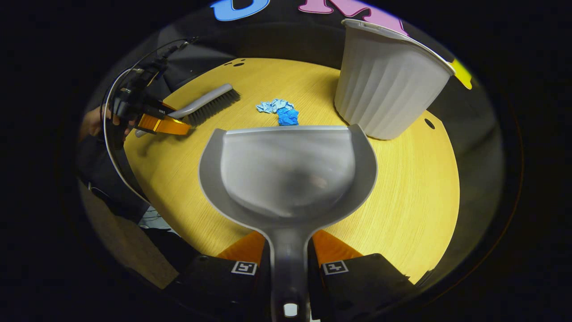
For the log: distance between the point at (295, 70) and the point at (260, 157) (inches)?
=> Roughly 17.0 inches in a straight line.
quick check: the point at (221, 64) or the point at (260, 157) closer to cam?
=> That's the point at (260, 157).
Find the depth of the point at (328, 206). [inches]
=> Roughly 6.3 inches from the viewpoint.
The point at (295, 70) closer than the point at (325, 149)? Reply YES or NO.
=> NO
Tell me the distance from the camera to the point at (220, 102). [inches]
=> It's 11.1 inches away.
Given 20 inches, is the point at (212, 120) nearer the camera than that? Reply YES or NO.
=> YES
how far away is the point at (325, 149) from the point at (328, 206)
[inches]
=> ~3.3 inches
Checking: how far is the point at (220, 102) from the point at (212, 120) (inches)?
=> Estimated: 2.1 inches.
